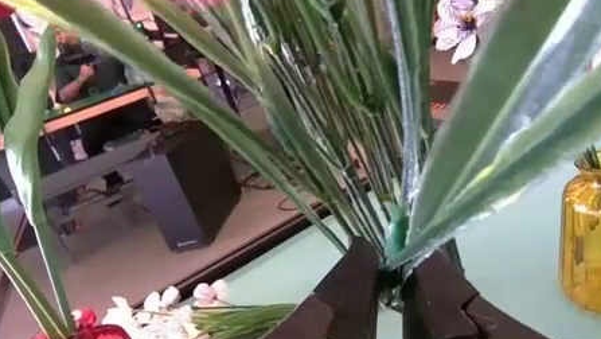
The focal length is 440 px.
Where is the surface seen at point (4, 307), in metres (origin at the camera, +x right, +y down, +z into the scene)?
(-1.582, 0.744, 2.458)

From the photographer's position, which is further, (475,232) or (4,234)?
(475,232)

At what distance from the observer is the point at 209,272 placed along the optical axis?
0.490 metres

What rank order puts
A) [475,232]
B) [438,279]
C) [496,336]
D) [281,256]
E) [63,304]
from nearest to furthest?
[496,336] < [438,279] < [63,304] < [475,232] < [281,256]

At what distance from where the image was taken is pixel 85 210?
3.714m

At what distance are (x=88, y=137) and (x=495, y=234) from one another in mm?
3200

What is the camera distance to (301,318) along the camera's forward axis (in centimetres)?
6.6

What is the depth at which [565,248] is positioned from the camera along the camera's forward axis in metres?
0.298

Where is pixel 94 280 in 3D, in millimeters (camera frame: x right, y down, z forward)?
(-1197, 652, 2642)

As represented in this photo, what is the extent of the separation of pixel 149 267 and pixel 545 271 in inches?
99.25

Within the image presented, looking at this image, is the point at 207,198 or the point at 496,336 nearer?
the point at 496,336

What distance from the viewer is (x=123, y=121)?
3.231m

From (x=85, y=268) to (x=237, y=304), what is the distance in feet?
9.059

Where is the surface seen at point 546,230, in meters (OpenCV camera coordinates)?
(0.232, 0.058, 0.387)

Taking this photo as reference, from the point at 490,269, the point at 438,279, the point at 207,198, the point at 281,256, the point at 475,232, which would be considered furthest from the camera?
the point at 207,198

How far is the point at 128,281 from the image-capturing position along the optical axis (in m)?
2.491

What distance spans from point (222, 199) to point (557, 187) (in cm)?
254.3

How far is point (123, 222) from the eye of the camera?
332.5 centimetres

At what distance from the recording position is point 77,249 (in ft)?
10.318

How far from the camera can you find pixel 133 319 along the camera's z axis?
15.08 inches

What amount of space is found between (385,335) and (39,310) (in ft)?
0.703

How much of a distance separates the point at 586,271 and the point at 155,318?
34.8 centimetres
